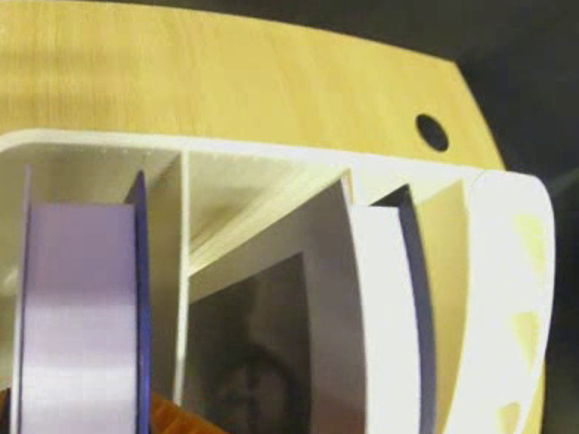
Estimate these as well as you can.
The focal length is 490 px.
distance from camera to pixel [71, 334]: 11.6 centimeters.
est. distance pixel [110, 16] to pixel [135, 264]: 38.9 centimeters.
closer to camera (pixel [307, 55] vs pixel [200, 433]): Pixel [200, 433].
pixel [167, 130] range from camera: 39.5 centimeters.
